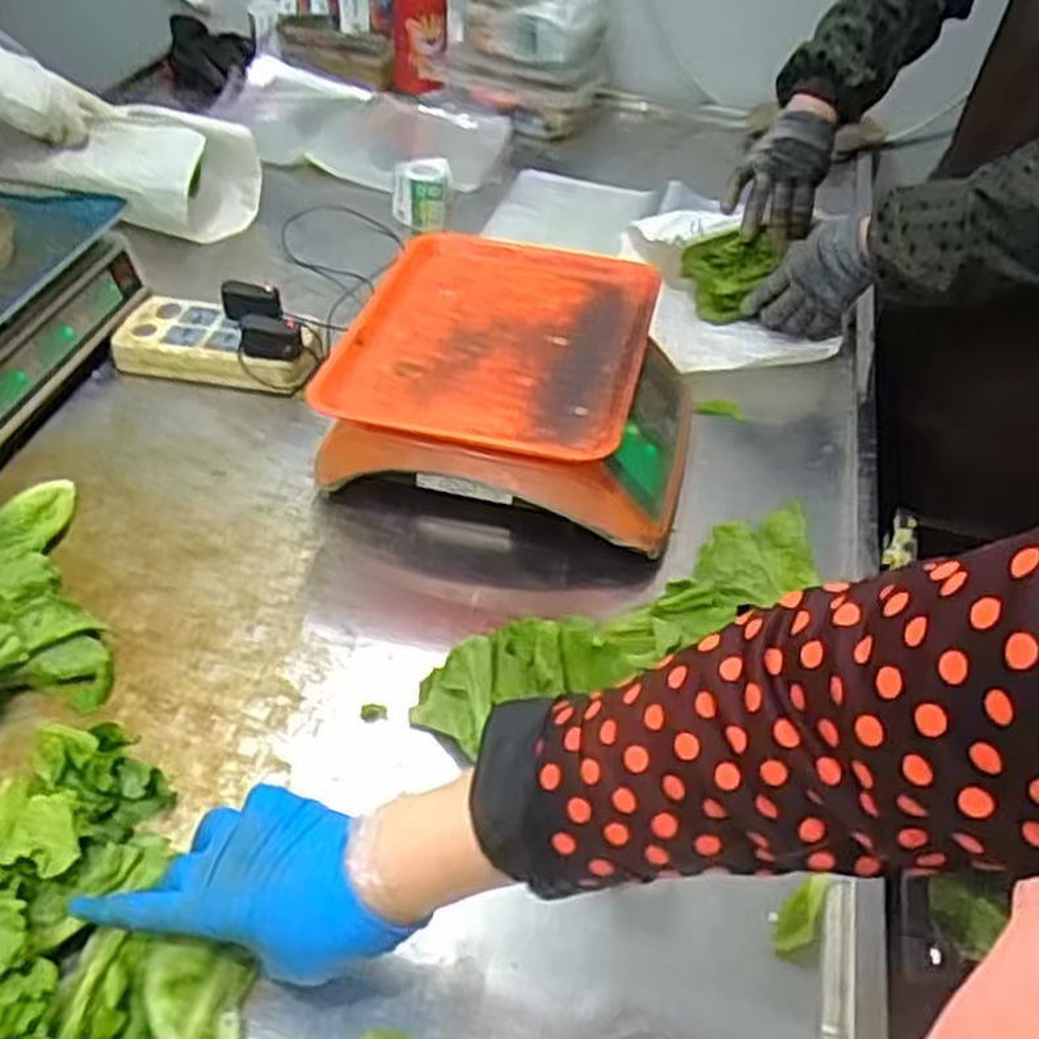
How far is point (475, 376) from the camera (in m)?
0.747
